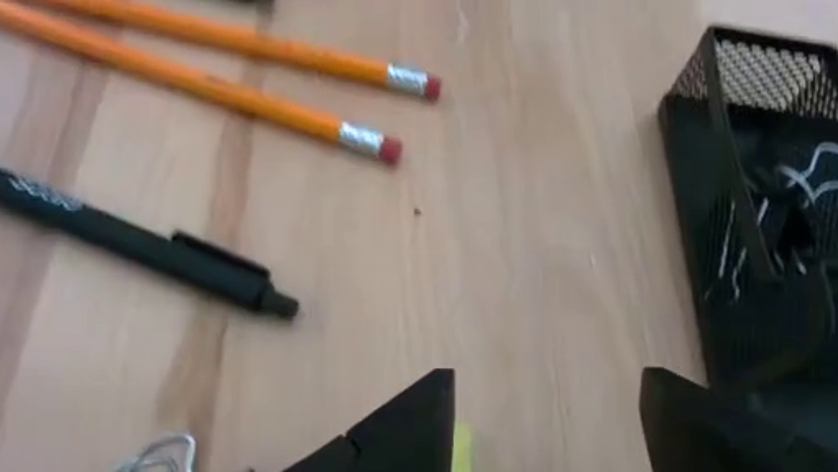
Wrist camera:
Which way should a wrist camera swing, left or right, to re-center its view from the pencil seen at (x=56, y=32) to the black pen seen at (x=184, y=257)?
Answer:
right
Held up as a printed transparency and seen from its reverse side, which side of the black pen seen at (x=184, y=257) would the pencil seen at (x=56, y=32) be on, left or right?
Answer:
right
